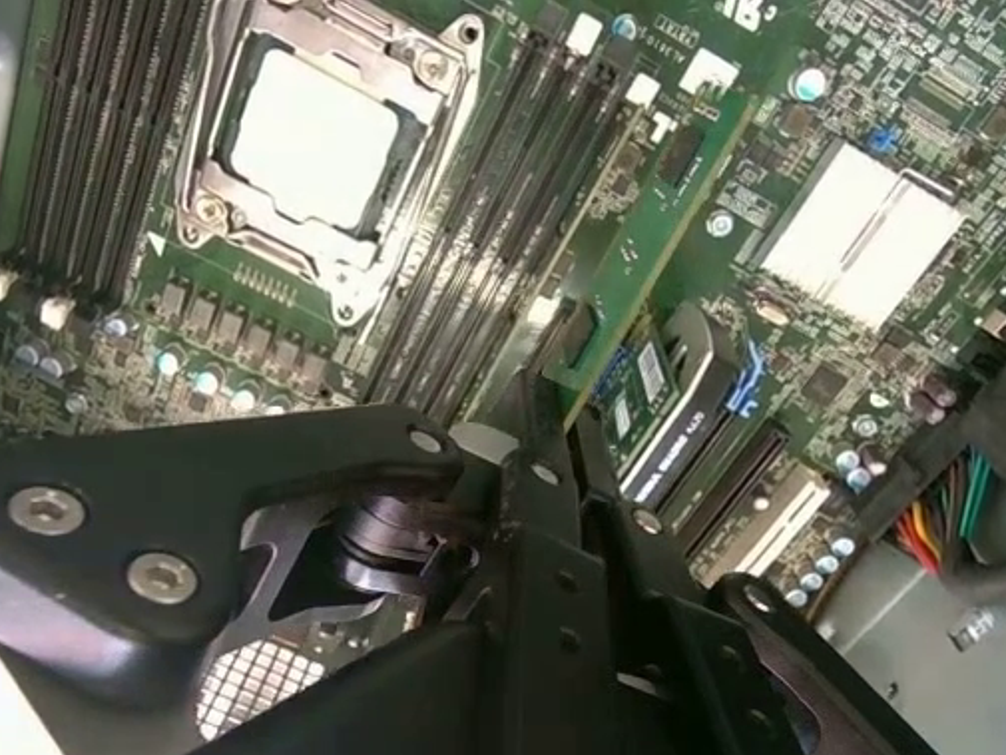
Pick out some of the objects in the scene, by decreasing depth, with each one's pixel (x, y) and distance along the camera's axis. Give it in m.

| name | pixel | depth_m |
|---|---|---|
| black memory slot | [708, 455] | 0.280 |
| black memory slot | [769, 441] | 0.268 |
| black memory slot | [449, 315] | 0.263 |
| black memory slot | [524, 253] | 0.252 |

